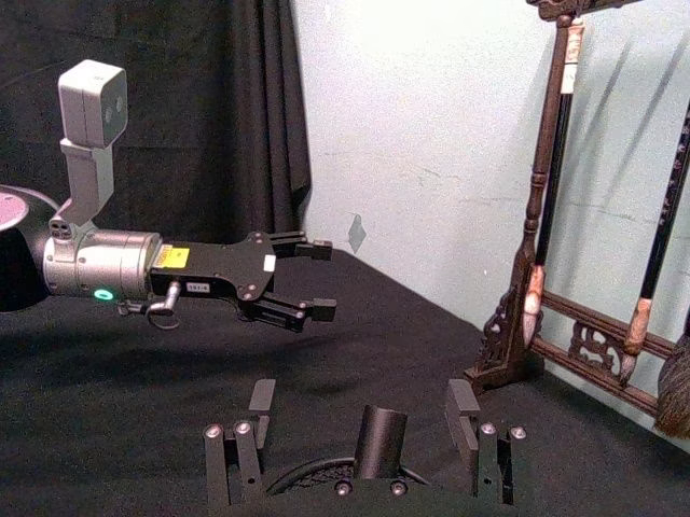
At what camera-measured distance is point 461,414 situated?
0.471ft

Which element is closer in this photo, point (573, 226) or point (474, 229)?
point (573, 226)

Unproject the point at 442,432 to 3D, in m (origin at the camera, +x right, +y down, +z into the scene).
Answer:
(0.084, 0.146, 0.354)

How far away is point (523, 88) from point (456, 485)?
38.5cm

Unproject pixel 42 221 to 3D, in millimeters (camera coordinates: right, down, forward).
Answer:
(-230, -29, 323)

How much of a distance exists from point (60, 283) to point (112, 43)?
0.65 m

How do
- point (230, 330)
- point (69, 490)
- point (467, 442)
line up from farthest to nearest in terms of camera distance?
point (230, 330) > point (69, 490) > point (467, 442)

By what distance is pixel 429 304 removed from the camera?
0.61 meters

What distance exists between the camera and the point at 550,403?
1.290 feet

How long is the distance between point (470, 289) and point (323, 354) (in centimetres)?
21.3

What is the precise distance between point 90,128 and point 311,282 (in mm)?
463

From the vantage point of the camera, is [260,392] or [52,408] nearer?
[260,392]

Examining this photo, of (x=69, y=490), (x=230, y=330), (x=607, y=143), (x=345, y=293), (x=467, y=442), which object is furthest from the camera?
(x=345, y=293)

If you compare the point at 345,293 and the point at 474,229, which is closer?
the point at 474,229

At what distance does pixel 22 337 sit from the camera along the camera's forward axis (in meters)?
0.49

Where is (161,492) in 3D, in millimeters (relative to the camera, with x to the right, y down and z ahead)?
(-125, 161, 290)

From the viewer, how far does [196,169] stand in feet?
3.02

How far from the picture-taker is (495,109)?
47.8 cm

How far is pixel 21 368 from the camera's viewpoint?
16.93 inches

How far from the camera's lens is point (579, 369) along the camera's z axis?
1.131 ft

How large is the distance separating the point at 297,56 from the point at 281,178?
27.3cm

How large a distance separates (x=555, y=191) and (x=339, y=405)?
0.855ft

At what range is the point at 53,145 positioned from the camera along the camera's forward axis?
0.76 metres
